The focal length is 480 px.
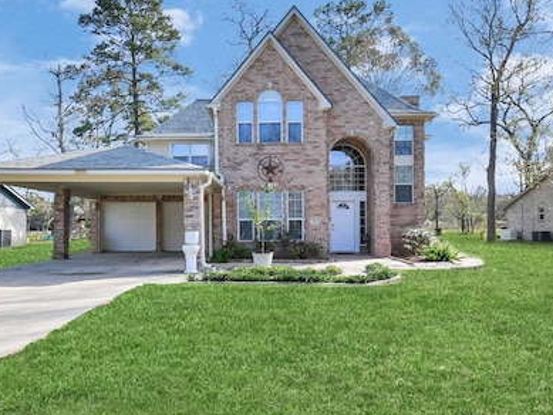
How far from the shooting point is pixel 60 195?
58.7ft

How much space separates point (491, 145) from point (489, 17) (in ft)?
25.2

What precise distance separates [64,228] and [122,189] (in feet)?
8.74

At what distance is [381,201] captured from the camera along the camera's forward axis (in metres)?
16.9

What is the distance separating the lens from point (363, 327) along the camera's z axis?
638 cm

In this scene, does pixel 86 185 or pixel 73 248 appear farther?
pixel 73 248

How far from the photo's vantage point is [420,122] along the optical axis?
762 inches

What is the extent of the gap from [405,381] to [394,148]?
51.0 feet

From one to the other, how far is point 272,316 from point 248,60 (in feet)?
37.1

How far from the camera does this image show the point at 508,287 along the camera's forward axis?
31.0 feet

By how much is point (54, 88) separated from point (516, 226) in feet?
112

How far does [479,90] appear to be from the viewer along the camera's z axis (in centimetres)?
3095

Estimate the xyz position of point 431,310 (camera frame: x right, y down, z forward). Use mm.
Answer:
(2338, 1567, 7364)

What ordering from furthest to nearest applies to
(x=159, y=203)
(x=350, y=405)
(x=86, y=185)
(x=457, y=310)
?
1. (x=159, y=203)
2. (x=86, y=185)
3. (x=457, y=310)
4. (x=350, y=405)

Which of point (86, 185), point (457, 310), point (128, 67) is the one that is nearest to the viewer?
point (457, 310)

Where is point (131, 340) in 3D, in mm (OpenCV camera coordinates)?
(-1738, 1593, 5643)

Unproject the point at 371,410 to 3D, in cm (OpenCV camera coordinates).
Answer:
(77, 164, 387)

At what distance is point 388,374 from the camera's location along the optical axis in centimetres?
467

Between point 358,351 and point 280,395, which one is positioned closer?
point 280,395

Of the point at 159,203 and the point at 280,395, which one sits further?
the point at 159,203

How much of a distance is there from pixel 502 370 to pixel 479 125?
1168 inches

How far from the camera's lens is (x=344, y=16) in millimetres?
34181

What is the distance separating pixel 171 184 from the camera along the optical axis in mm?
15646
